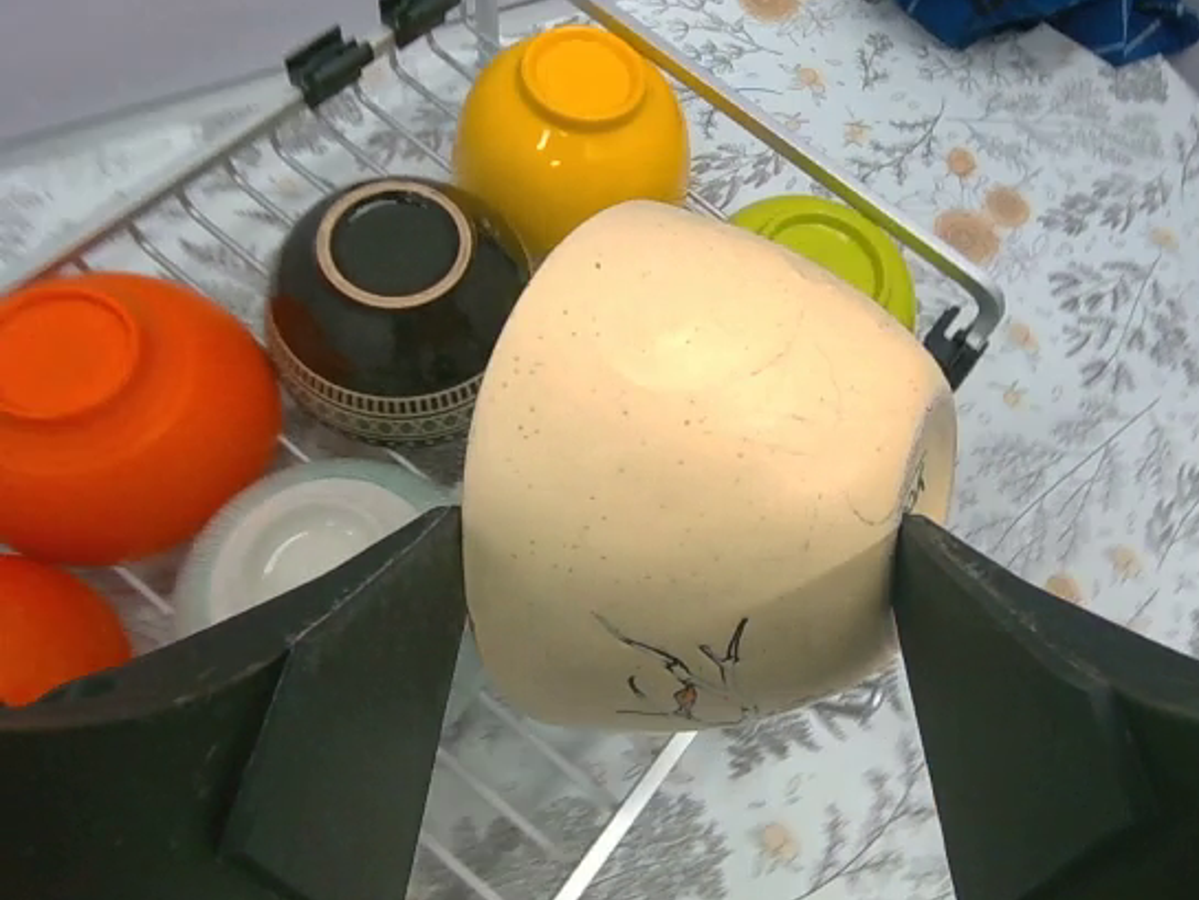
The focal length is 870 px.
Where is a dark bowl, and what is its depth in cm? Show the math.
Position in the image: (399, 278)
Opposite edges: (338, 428), (436, 183)
Apparent size = √((436 - 338)² + (428 - 183)²) = 264 px
Real size ≈ 9.8 cm
Depth = focal length × real size / apparent size = 870 × 9.8 / 264 = 32.3 cm
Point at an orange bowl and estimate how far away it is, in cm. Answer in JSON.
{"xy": [139, 397], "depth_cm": 27.8}
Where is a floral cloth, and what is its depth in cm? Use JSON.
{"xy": [1184, 403], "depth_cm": 48.2}
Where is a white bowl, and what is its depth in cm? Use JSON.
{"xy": [311, 513], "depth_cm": 26.5}
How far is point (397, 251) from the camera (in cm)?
30.4
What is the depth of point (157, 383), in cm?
28.2
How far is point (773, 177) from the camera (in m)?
0.488
